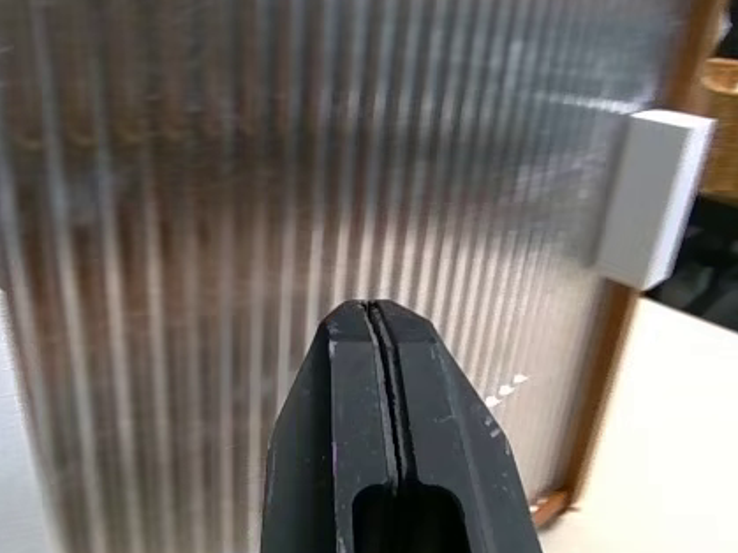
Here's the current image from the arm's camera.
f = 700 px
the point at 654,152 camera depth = 0.220 m
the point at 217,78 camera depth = 0.112 m
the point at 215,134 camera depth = 0.115 m
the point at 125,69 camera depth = 0.103 m
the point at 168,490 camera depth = 0.139 m
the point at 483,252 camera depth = 0.191 m
